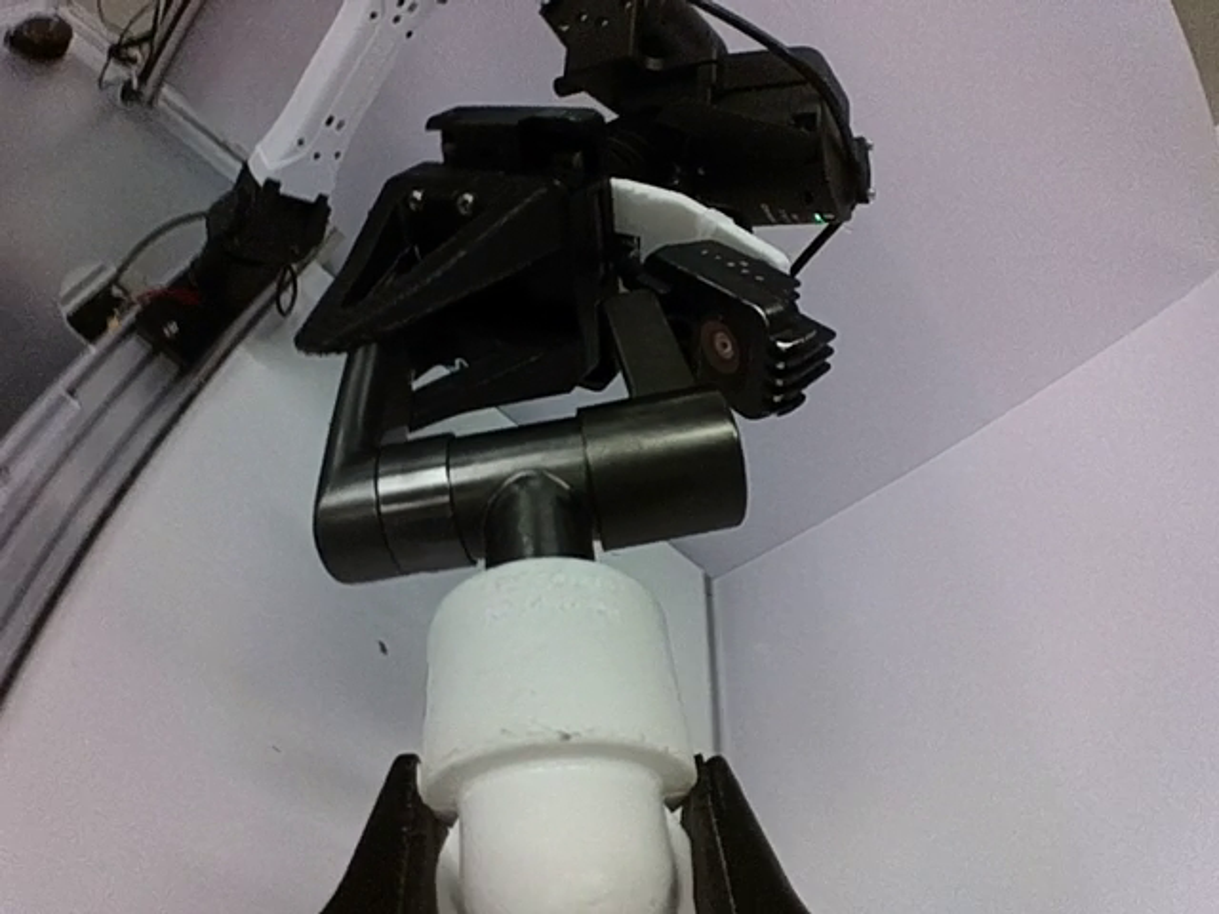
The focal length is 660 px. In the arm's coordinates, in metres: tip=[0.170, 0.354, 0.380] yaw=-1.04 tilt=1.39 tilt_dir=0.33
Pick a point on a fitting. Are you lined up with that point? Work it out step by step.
Fitting: at (553, 667)
Going straight down, the gripper lands at: (128, 871)
Error right in the picture ~ -0.025 m, ignoring height (the point only appears right of the landing spot because of the viewpoint)
Error up in the picture ~ 0.007 m
Picture right, in the arm's axes = (cos(yaw), sin(yaw)) = (cos(-1.04), sin(-1.04)) = (0.506, -0.862)
Picture up, in the arm's axes = (-sin(yaw), cos(yaw)) = (0.862, 0.506)
Move = error right * picture right + error up * picture up = -0.025 * (0.506, -0.862) + 0.007 * (0.862, 0.506) = (-0.007, 0.025) m
Target = tip + move = (0.170, 0.354) + (-0.007, 0.025) = (0.163, 0.379) m
Length of the move = sqrt((-0.007)**2 + 0.025**2) = 0.026 m
Lined up (within 0.02 m)? 0.026 >= 0.02, so no
